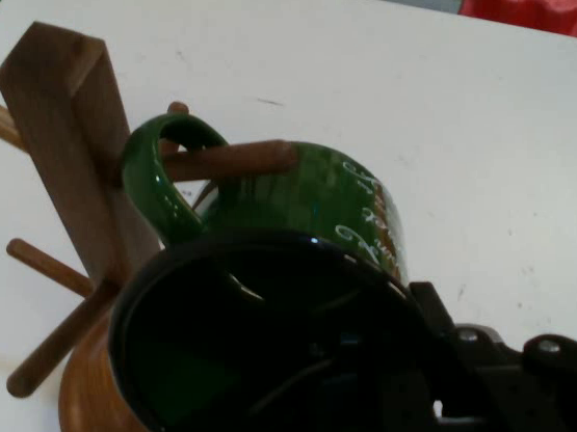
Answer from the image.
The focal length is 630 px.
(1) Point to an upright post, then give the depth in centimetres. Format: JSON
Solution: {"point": [62, 115], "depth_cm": 16}
